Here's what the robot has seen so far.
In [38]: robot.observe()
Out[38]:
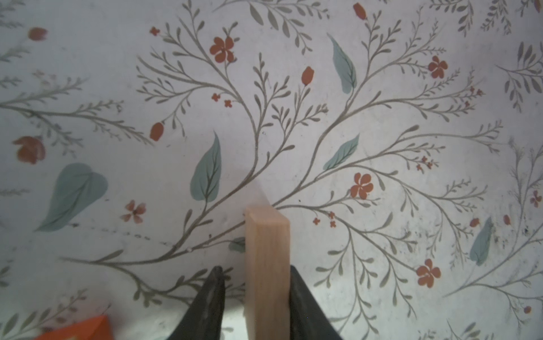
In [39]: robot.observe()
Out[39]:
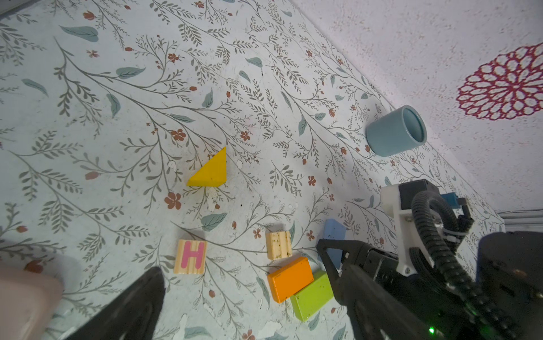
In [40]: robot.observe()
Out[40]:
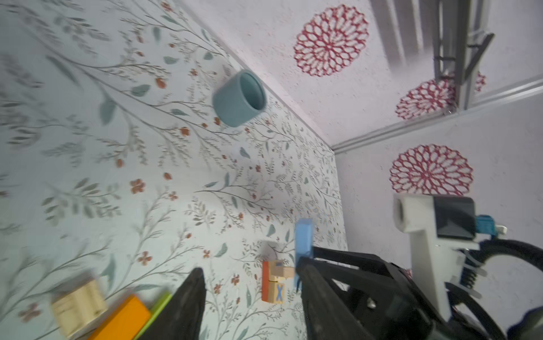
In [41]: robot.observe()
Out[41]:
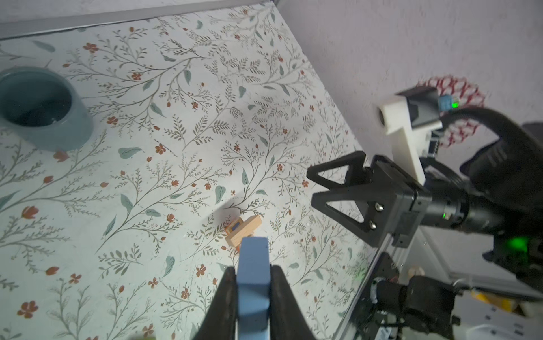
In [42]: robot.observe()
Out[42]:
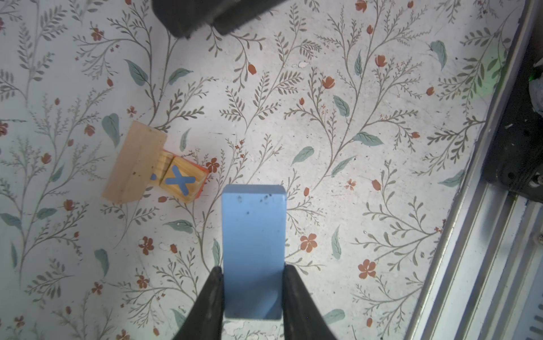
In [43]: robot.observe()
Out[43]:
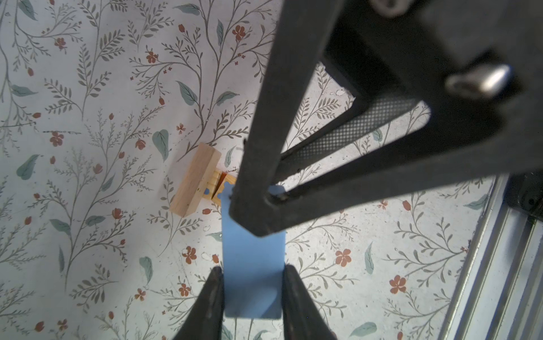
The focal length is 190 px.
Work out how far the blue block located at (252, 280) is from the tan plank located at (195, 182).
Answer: 93 millimetres
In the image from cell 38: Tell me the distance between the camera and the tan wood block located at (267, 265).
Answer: 75 millimetres
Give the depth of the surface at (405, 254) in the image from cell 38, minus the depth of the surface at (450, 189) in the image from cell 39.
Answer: -386 millimetres
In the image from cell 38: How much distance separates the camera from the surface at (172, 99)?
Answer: 95 millimetres
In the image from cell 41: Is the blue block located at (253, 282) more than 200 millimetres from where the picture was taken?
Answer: No
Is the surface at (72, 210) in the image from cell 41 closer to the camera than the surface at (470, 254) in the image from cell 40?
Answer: No
